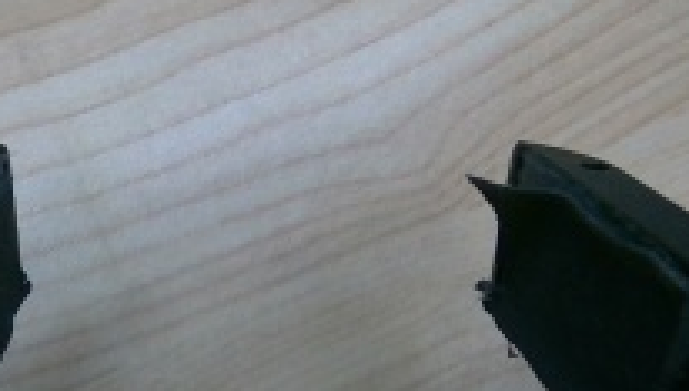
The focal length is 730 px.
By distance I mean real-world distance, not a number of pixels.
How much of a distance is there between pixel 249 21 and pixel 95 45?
31 millimetres

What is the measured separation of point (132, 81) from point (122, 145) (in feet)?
0.045

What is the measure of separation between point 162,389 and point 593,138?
9.4 cm

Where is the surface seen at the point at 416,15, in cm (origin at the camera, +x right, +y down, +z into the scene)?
(1.4, -3.7, 15.4)

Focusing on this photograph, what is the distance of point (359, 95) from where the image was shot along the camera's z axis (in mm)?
143

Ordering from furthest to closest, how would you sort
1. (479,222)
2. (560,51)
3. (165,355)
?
1. (560,51)
2. (479,222)
3. (165,355)

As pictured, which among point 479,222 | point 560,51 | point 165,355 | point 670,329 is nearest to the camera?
point 670,329

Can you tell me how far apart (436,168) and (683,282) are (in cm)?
6.6

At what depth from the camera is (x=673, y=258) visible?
7.9cm

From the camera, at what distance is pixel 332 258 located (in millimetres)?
126

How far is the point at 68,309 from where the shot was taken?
0.112m

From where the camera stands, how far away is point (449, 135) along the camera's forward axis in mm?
143

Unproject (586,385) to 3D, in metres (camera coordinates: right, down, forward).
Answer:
(0.028, 0.022, 0.090)

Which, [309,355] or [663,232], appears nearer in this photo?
[663,232]

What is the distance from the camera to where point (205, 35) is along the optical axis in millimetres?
141

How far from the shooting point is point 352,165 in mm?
135

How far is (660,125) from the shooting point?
0.509 ft

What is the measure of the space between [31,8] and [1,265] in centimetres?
6.7

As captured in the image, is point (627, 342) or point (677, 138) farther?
point (677, 138)

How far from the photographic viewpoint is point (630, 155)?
0.493ft

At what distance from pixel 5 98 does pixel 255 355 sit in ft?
0.214

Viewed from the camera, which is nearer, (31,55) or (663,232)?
(663,232)

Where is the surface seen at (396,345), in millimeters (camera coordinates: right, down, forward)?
(8, 25, 122)
